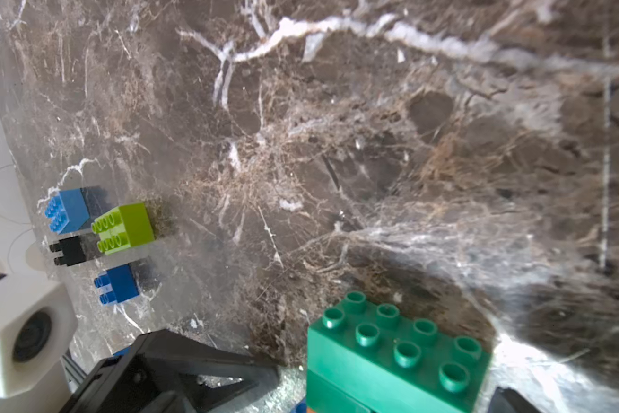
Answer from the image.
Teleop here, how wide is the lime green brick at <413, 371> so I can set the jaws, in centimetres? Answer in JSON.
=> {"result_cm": 3.8}
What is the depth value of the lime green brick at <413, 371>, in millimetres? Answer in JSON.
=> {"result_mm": 108}
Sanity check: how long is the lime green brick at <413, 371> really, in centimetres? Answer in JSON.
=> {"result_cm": 6.0}
